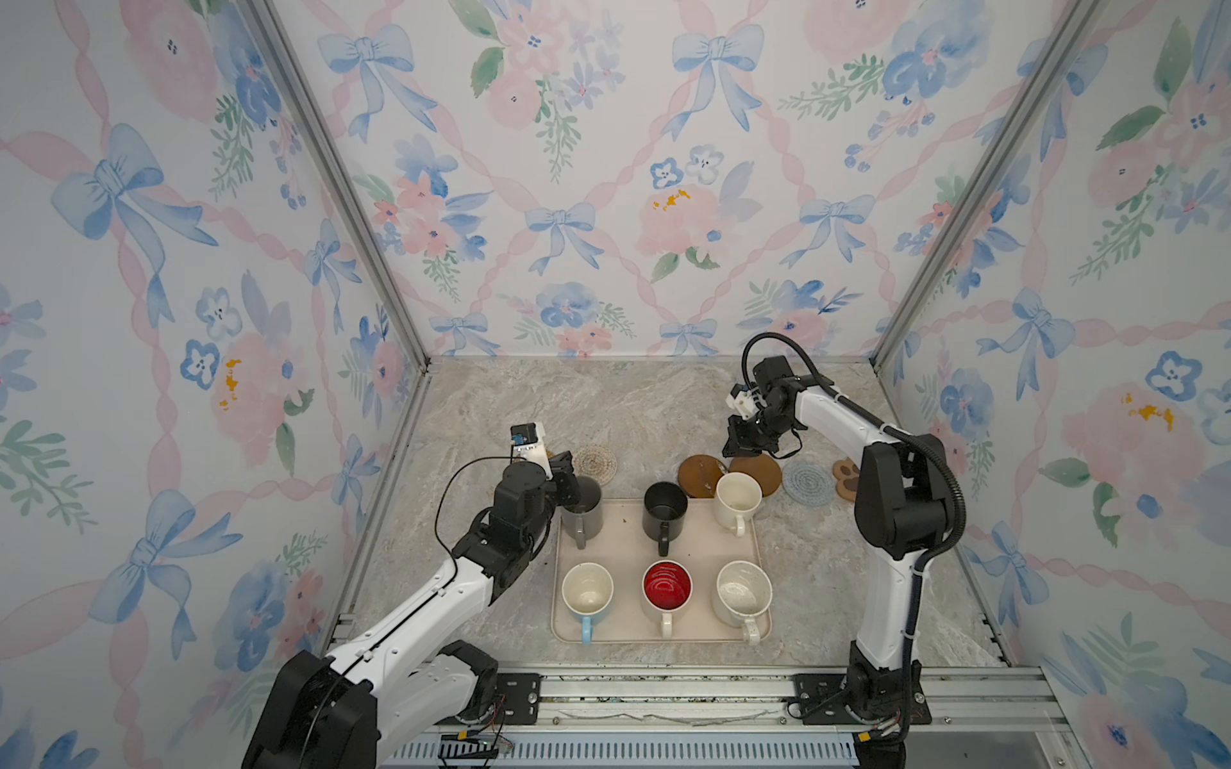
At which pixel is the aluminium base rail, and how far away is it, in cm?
(610, 719), 74.4 cm
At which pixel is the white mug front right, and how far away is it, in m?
(743, 589), 0.853 m
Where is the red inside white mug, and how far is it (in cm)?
(667, 584), 85.4 cm
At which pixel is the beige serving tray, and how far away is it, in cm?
(704, 546), 91.8 cm
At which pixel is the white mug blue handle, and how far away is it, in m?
(587, 589), 0.844 m
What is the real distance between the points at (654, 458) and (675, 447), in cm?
5.5
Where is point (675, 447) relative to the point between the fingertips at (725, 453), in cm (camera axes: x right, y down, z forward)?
-9.4, -0.6, 7.9
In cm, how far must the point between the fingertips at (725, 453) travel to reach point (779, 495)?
14.3
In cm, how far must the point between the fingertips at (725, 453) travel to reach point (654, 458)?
15.5
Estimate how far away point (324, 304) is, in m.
0.878
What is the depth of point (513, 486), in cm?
61.2
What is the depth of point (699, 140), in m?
0.862
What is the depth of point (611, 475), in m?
1.013
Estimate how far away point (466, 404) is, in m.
1.140
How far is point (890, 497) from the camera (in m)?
0.558
